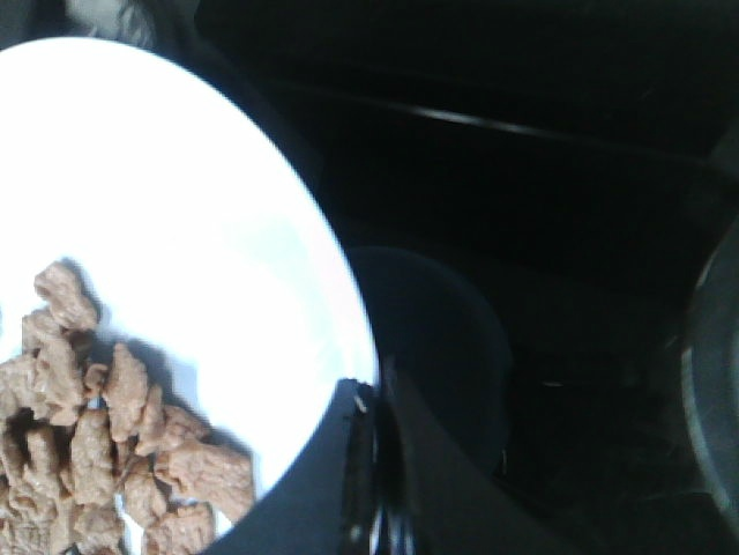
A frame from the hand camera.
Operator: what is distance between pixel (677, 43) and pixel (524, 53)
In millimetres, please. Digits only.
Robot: 57
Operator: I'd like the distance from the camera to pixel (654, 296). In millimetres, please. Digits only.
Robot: 206
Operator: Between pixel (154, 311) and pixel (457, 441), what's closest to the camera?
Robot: pixel (154, 311)
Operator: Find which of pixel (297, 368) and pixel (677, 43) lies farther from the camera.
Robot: pixel (677, 43)
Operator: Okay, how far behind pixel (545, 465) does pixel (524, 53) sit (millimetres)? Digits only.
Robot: 32
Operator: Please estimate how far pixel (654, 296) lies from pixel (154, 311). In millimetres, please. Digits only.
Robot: 170
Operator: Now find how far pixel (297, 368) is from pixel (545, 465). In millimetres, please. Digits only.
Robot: 117
